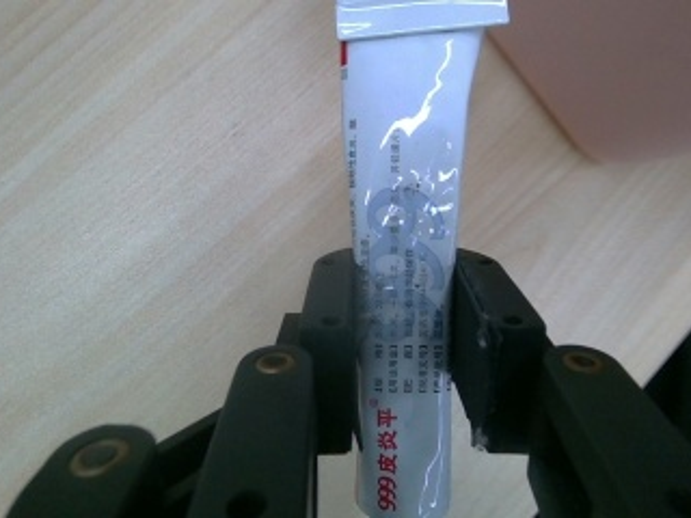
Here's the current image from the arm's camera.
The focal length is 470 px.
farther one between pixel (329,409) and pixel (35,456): pixel (35,456)
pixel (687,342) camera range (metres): 0.20
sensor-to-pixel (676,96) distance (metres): 0.12
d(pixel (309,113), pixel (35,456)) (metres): 0.13
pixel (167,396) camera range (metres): 0.15
